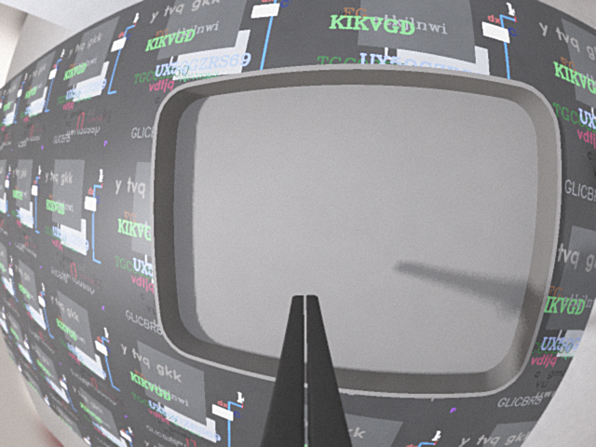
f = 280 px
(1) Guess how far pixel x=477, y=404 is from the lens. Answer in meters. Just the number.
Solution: 0.170
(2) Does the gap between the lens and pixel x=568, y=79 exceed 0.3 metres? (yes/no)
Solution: No.
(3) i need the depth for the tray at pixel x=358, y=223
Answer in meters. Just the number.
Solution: 0.182
